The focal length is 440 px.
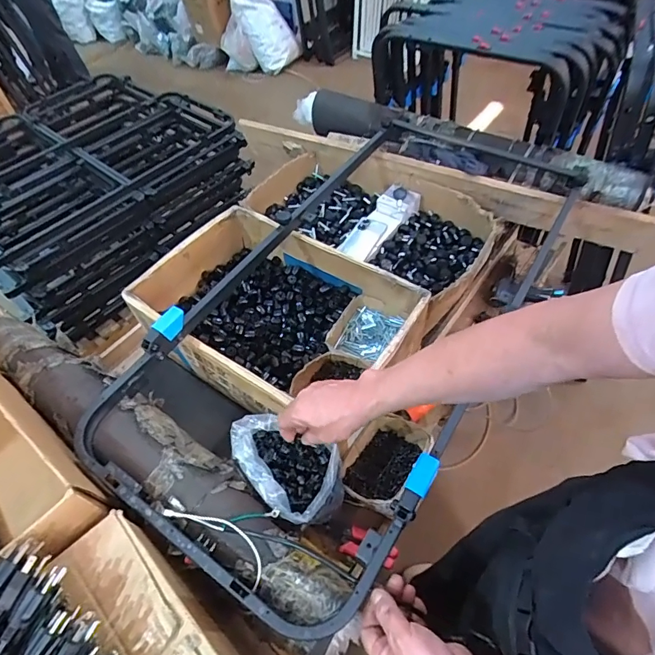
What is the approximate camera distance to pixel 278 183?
122.2cm

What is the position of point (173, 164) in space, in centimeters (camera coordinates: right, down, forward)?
(-75.4, -80.1, 216.1)

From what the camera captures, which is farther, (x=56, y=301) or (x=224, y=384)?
(x=56, y=301)

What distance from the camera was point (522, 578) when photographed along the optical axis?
1.495 feet

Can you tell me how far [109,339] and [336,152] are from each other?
1.210 meters

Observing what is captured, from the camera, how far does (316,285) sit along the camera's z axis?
1005 mm

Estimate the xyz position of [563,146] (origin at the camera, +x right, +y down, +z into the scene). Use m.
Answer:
(0.562, -0.432, 1.053)

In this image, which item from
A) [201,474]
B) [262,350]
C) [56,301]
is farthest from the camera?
[56,301]

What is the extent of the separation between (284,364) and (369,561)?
17.11 inches

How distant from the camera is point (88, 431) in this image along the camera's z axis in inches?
26.62

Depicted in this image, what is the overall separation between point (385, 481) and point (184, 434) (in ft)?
1.177

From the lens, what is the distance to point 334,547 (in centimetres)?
77.6

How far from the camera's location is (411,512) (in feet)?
1.793

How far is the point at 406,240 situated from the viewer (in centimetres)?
108.9

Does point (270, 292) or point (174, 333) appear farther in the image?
point (270, 292)

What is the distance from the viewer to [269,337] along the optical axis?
0.960 metres

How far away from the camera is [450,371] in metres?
0.500

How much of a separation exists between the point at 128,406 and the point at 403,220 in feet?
2.518

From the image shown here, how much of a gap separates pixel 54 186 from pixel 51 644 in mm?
2096

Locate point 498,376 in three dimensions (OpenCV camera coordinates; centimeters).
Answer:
(18.6, 5.3, 47.9)

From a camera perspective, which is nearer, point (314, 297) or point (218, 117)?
point (314, 297)

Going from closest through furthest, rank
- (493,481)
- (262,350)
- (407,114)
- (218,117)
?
(262,350)
(407,114)
(493,481)
(218,117)

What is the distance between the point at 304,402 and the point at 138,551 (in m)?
0.268
